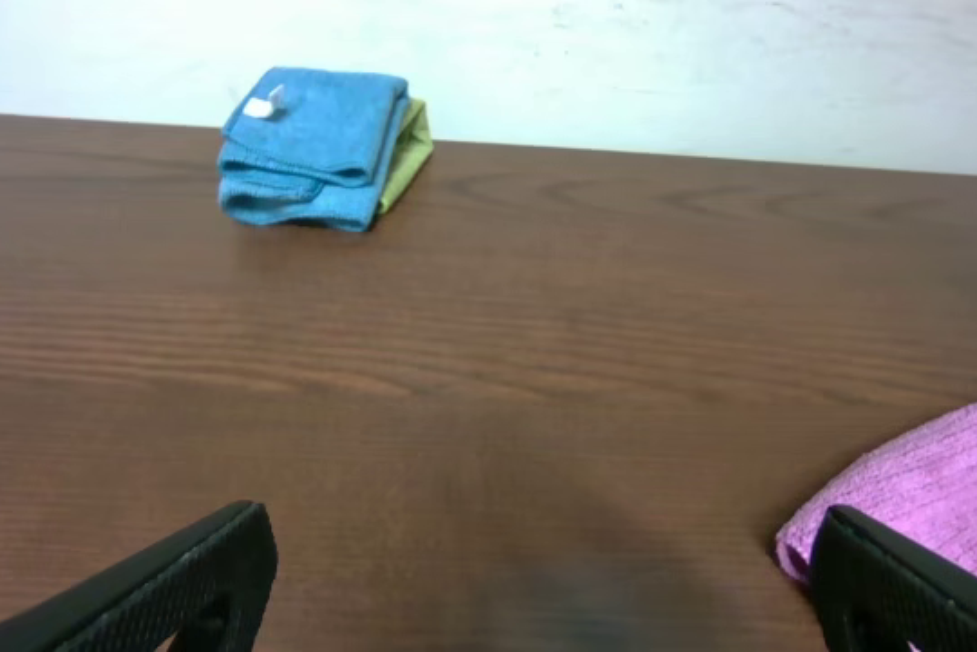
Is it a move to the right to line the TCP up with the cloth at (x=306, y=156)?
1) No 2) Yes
1) No

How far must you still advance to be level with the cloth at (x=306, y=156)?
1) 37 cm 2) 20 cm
1) 37 cm

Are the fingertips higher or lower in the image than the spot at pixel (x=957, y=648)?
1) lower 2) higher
2) higher

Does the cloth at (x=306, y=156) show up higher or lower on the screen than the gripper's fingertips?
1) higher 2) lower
1) higher

